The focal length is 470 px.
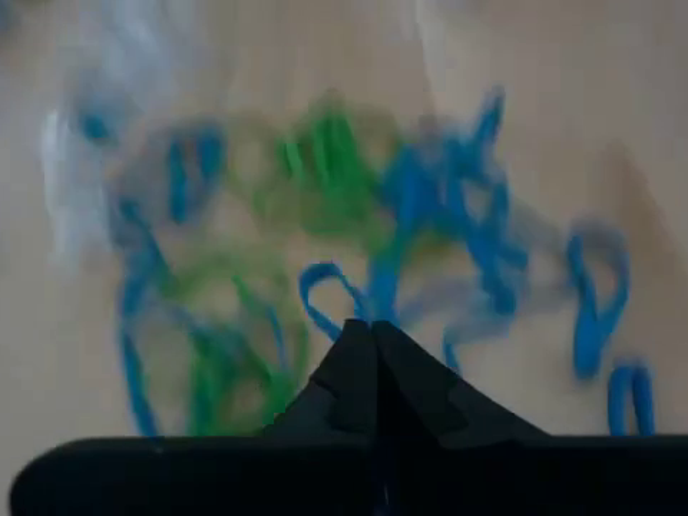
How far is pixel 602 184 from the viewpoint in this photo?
0.223 meters

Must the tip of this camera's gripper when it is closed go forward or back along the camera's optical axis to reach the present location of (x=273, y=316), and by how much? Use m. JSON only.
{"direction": "forward", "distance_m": 0.104}

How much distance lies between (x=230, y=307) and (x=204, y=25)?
269 millimetres

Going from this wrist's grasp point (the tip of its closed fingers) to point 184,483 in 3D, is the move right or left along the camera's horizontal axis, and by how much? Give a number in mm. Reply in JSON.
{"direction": "left", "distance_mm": 20}

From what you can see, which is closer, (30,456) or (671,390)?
(671,390)

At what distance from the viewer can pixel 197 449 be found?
0.113ft

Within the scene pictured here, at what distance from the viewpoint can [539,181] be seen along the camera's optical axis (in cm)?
23.0

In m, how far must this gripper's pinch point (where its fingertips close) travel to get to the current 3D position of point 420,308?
0.097

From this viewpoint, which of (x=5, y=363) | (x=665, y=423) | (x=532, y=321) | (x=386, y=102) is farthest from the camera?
(x=386, y=102)

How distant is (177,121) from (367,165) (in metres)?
0.143

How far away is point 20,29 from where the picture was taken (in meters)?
0.433

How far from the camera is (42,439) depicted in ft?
0.651

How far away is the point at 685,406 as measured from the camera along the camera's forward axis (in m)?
0.164

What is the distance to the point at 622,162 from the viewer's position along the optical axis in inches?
8.96

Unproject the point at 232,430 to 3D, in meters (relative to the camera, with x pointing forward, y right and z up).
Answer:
(0.185, -0.045, -0.070)

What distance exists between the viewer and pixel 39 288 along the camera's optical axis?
0.810ft

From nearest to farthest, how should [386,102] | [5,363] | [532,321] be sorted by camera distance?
1. [532,321]
2. [5,363]
3. [386,102]

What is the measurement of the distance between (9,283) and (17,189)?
0.257 ft

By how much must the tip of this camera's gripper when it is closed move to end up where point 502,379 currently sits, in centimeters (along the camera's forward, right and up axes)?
(7.1, 5.4, -2.7)

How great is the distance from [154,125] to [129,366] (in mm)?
174

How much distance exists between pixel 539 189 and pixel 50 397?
251 mm

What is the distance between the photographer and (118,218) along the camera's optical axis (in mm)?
267

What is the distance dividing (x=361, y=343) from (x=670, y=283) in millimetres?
162

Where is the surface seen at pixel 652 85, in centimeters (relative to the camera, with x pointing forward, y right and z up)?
(25.2, 16.7, 9.3)

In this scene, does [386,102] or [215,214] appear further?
[386,102]

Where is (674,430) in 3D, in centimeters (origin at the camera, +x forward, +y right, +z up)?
(16.1, 11.4, -6.0)

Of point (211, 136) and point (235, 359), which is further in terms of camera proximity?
point (211, 136)
